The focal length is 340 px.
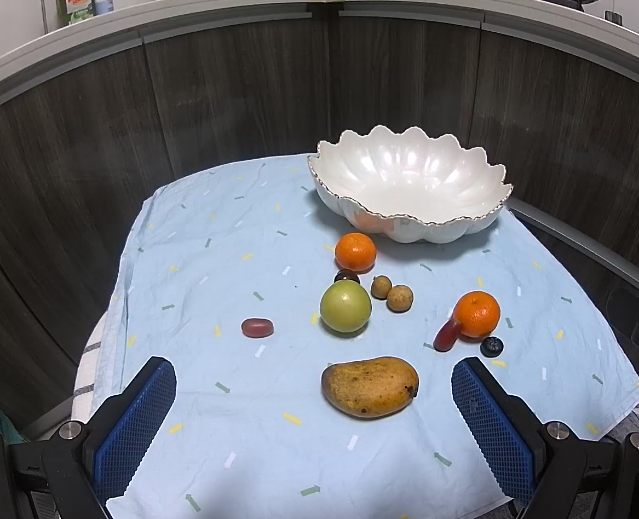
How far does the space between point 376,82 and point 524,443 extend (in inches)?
29.96

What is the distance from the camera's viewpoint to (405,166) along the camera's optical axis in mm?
536

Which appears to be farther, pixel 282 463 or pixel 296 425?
pixel 296 425

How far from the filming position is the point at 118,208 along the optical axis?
553 millimetres

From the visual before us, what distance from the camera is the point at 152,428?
0.279ft

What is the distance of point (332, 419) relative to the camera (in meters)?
0.247

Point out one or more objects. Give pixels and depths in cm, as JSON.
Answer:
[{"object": "mango", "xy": [370, 386], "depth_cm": 23.7}]

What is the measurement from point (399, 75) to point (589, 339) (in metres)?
0.604

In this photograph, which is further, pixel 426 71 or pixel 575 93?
pixel 426 71

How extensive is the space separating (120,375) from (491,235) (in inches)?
18.54

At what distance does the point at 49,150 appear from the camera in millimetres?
400

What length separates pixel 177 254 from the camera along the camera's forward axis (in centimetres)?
40.4

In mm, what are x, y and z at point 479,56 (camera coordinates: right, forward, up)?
(290, 476, 367)

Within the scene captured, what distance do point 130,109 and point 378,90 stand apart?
1.705 ft

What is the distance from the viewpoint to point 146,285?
0.363 meters

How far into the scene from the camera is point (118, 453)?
0.209ft

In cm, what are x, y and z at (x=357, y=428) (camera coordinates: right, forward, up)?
(3.1, 23.9, -13.2)
